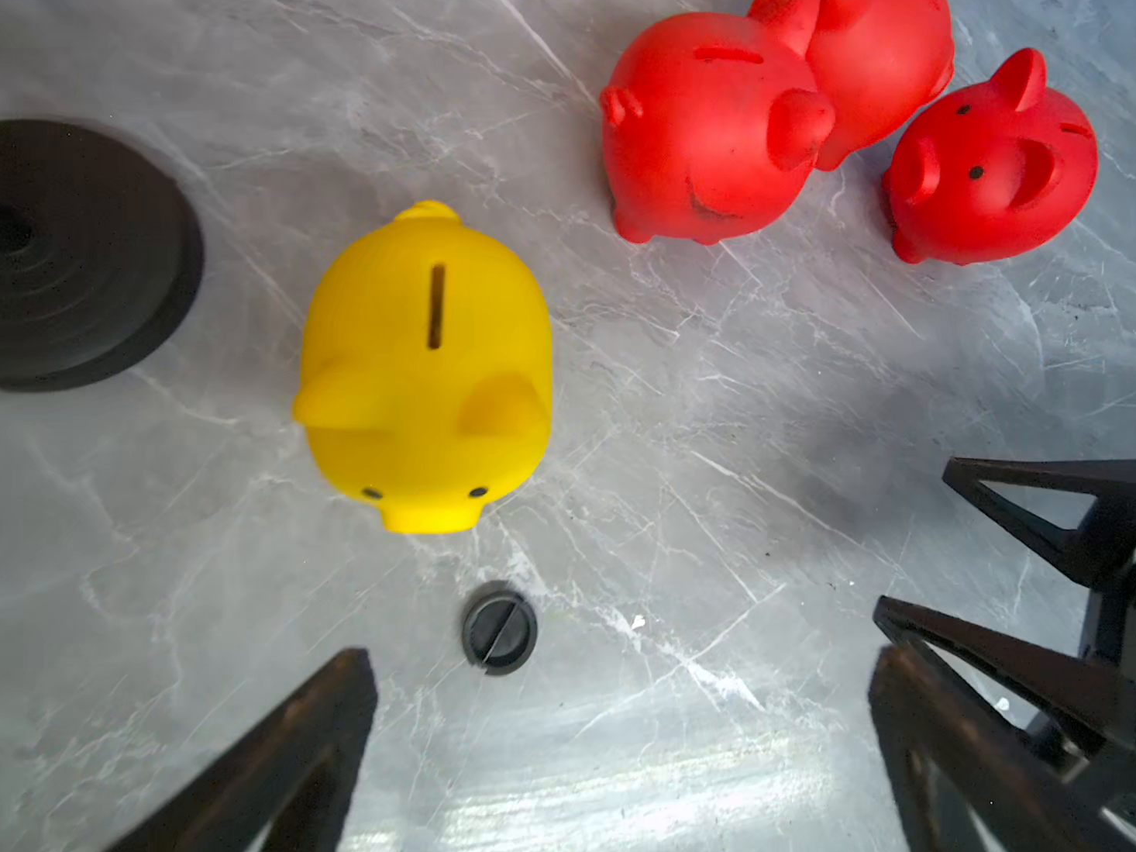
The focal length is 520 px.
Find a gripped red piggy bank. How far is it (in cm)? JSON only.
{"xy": [883, 32], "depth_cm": 28.1}
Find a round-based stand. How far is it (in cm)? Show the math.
Position in the image: (51, 245)
Edge pixels: (51, 122), (51, 389)
Span in pixels = 389 - 122 = 267 px
True span ≈ 11.3 cm
Depth = focal length × true span / span in pixels = 520 × 11.3 / 267 = 22.0 cm
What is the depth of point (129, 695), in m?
0.21
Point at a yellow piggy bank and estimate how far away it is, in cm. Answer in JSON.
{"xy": [423, 400], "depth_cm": 17.2}
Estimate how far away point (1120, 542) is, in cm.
24.0
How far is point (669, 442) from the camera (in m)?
0.30
